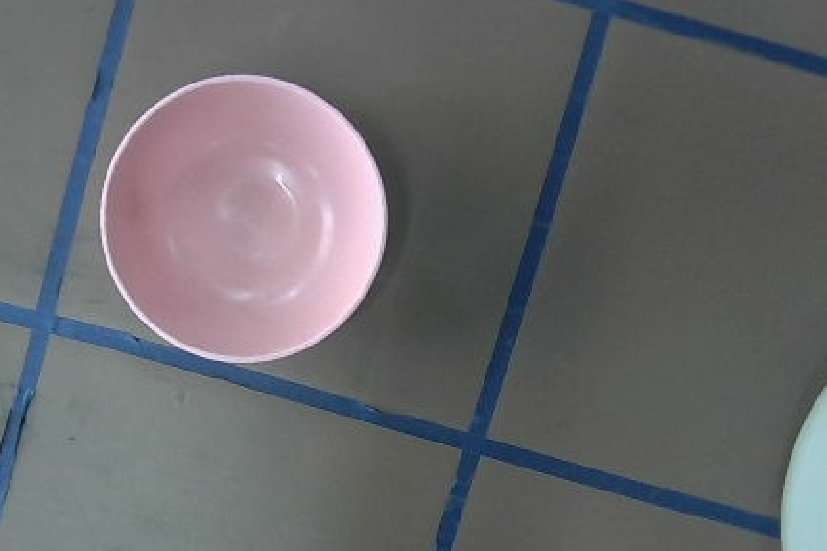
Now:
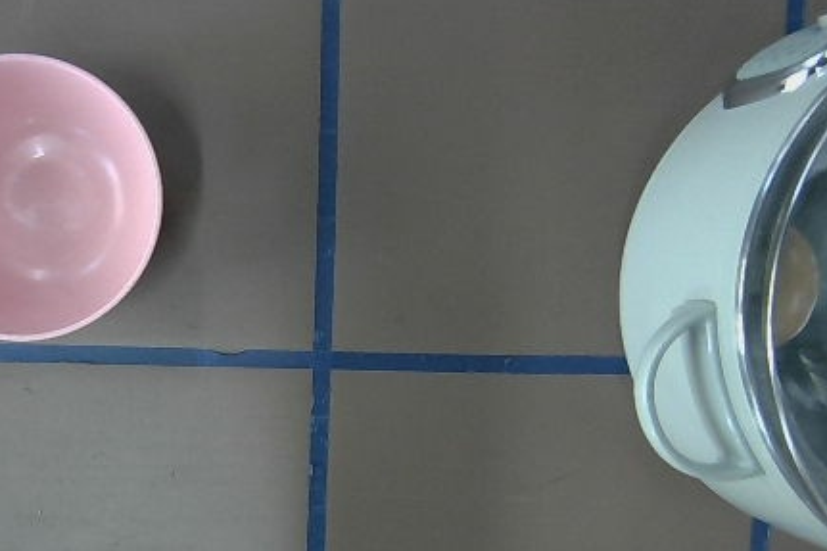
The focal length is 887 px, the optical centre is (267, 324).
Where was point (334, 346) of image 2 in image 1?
[490, 433]
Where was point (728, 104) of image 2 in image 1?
out of view
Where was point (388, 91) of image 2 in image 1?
[611, 199]
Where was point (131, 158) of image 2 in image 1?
[354, 207]
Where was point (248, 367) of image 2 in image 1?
[400, 431]
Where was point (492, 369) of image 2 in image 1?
[638, 495]
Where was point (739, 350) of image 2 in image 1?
out of view
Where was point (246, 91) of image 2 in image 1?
[472, 163]
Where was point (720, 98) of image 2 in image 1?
out of view
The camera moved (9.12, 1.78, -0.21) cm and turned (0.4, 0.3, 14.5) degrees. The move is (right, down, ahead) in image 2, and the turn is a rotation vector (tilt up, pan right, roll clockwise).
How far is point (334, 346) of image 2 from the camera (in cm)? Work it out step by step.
In image 1: (490, 433)
Lens distortion: small
With the camera's turn undone = (490, 433) rotated by (-0.4, -0.3, -14.5) degrees = (506, 380)
Shift in x = 506 − 334 = 172 px
Pixels from centre = 506 − 267 = 239 px
Depth = (focal length × move right − pixels from centre × move ahead) / shift = (887 × 9.12 − 239 × (-0.21)) / 172 = (8089.44 − (-50.19)) / 172 = 8139.63 / 172 = 47.3 cm
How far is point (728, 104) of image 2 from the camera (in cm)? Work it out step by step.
In image 1: out of view, so can't triangulate
Depth by eye ≈ 41.1 cm
